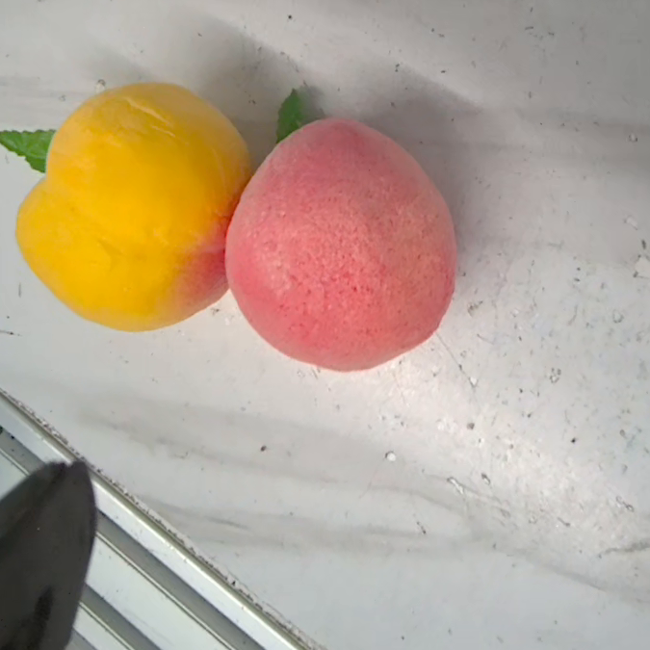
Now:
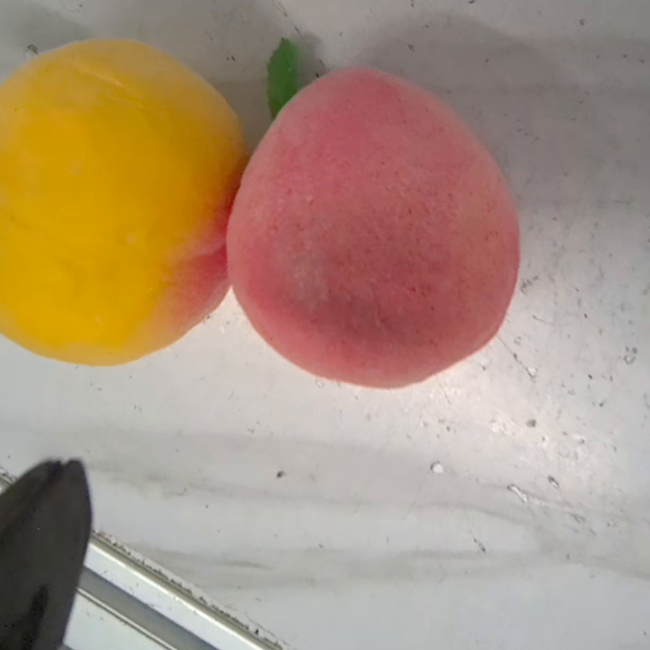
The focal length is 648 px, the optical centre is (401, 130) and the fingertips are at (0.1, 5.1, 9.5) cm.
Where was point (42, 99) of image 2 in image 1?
[102, 123]
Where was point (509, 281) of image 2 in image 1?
[441, 295]
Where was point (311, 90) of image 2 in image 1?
[300, 132]
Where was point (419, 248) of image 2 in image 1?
[361, 258]
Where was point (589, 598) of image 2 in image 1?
[510, 585]
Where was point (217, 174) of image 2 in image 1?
[225, 191]
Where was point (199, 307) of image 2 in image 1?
[204, 294]
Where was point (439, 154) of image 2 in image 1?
[387, 189]
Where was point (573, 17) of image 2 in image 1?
[523, 90]
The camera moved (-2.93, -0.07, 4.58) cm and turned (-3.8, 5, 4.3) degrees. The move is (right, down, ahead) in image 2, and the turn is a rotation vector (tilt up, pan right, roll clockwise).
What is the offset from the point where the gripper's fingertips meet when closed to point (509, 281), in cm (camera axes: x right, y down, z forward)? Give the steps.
In image 1: (441, 295)
Lens distortion: small
Without the rotation = (441, 295) rotated by (3.8, -5, -4.3) degrees = (395, 248)
Shift in x = 395 - 509 = -114 px
Pixels from centre = 395 - 401 = -6 px
Depth = (focal length * move right - pixels from centre * move ahead) / shift = (648 * (-2.93) - (-6) * 4.58) / (-114) = (-1898.64 - (-27.48)) / (-114) = -1871.16 / (-114) = 16.4 cm
Right of the camera: about 2.7 cm
Down from the camera: about 3.6 cm
From the fingertips = (right, down, depth) - fingertips = (2.7, 3.6, 16.4) - (0.1, 5.1, 9.5) = (2.6, -1.5, 6.9) cm
Between the fingers? no
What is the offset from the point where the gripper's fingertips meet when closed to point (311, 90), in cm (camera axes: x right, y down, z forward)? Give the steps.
In image 1: (300, 132)
Lens distortion: small
Without the rotation = (300, 132) rotated by (3.8, -5, -4.3) degrees = (240, 99)
Shift in x = 240 - 311 = -71 px
Pixels from centre = 240 - 401 = -161 px
Depth = (focal length * move right - pixels from centre * move ahead) / shift = (648 * (-2.93) - (-161) * 4.58) / (-71) = (-1898.64 - (-737.38)) / (-71) = -1161.26 / (-71) = 16.4 cm
Right of the camera = (x - centre x) * depth / focal length = (311 - 401) * 16.4 / 648 = -2.3 cm
Down from the camera = (y - centre y) * depth / focal length = (90 - 130) * 16.4 / 648 = -1.0 cm
From the fingertips = (right, down, depth) - fingertips = (-2.3, -1.0, 16.4) - (0.1, 5.1, 9.5) = (-2.4, -6.1, 6.9) cm
Between the fingers? no
